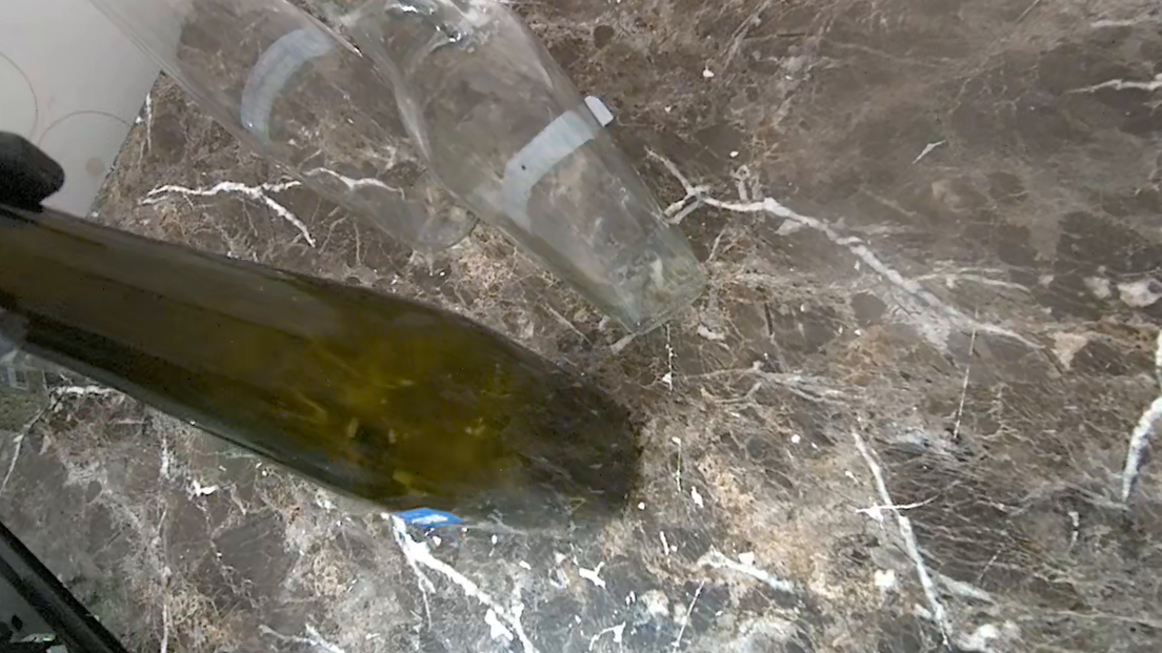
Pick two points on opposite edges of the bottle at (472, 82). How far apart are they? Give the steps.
Actual size ~ 4.8 cm
Opposite edges: (413, 131), (531, 34)
Apparent size = sqrt((531 - 413)**2 + (131 - 34)**2) = 153 px
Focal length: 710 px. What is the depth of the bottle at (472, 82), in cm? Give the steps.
Distance from the camera = focal length * actual size / apparent size = 710 * 4.8 / 153 = 22.3 cm
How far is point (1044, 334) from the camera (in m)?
0.316
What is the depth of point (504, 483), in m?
0.238
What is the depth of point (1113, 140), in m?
0.329
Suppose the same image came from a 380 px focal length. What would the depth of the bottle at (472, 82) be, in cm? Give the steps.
Distance from the camera = focal length * actual size / apparent size = 380 * 4.8 / 153 = 11.9 cm
